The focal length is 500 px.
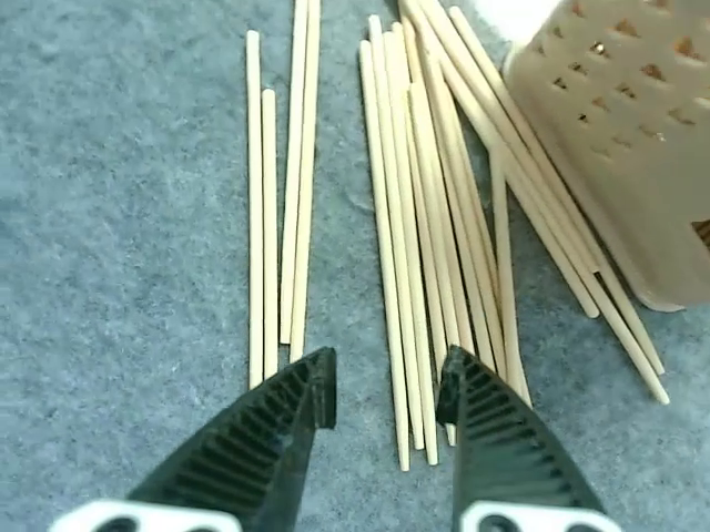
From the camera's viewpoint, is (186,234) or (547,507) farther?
(186,234)

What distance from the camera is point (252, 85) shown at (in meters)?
0.221

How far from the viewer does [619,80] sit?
0.171m

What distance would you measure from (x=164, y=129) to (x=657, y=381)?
0.826ft

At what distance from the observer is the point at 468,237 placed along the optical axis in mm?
227

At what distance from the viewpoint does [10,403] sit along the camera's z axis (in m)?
0.214

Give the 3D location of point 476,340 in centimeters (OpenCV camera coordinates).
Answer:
(5.0, 3.4, 23.0)

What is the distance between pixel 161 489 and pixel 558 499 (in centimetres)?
6.3

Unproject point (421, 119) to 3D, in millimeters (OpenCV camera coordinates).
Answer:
(24, -66, 224)

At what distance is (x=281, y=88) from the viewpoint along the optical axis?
22.7 centimetres

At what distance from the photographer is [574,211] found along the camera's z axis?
0.231 meters

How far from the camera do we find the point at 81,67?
219 mm

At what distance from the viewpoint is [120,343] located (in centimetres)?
21.8

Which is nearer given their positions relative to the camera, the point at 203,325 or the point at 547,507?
the point at 547,507

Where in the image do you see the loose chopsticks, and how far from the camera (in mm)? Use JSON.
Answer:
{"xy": [415, 221], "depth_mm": 228}

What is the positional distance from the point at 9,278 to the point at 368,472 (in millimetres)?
178

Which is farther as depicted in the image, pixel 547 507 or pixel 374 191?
pixel 374 191

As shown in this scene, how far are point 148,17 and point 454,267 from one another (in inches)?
6.94
